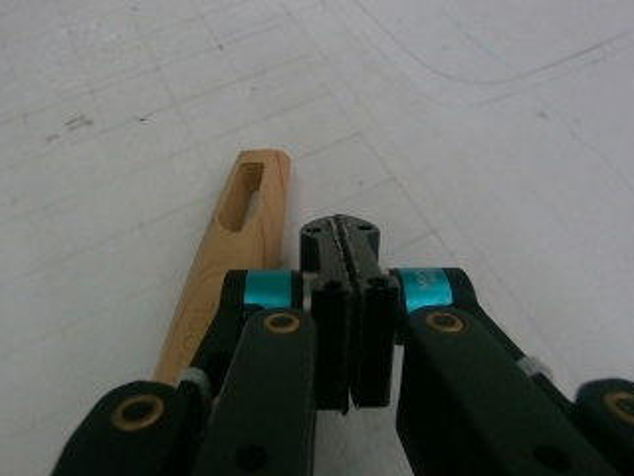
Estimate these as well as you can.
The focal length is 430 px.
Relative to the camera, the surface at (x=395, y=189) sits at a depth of 12.2 cm.
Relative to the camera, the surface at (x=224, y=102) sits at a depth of 13.6 cm.
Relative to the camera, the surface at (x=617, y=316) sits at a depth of 10.6 cm.
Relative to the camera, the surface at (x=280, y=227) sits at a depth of 9.9 cm.
